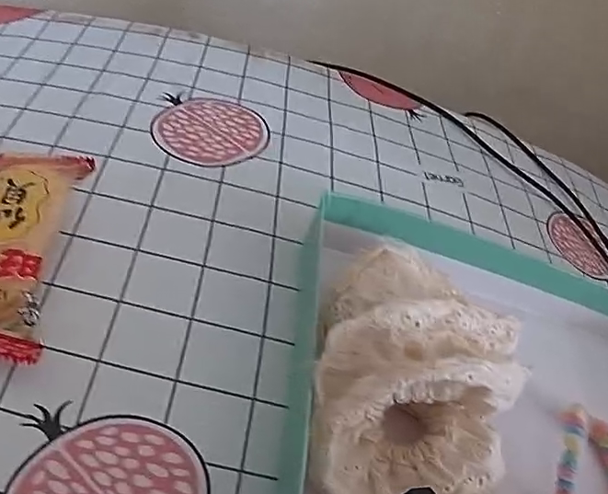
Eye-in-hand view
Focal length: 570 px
### Between point [390, 447] and point [142, 75], what's closest to the camera?
Of point [390, 447] and point [142, 75], the camera is closer to point [390, 447].

### Between point [433, 455] and point [168, 38], what's closest to the camera?
Of point [433, 455] and point [168, 38], the camera is closer to point [433, 455].

### Between point [57, 264] and point [103, 480], what's closest to the camera?
Of point [57, 264] and point [103, 480], the camera is closer to point [103, 480].

### How far into the scene is point [370, 183], counting from the camera?
Point [370, 183] is at a depth of 32.3 cm.

